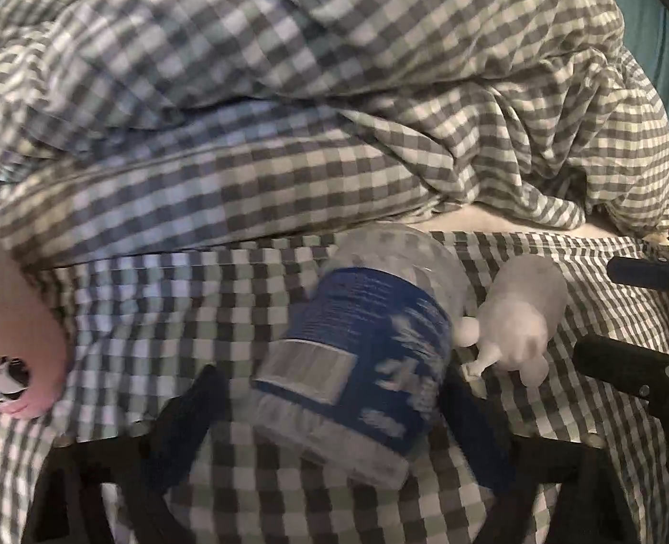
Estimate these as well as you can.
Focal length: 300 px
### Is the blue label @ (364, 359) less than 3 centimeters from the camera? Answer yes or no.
no

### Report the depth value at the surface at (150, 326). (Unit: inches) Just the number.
5.4

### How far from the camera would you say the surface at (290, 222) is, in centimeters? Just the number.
17.0

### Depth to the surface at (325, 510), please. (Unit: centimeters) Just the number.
8.7

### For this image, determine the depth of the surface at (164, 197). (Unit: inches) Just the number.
5.3

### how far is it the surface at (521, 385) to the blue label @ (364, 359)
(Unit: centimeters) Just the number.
11.3

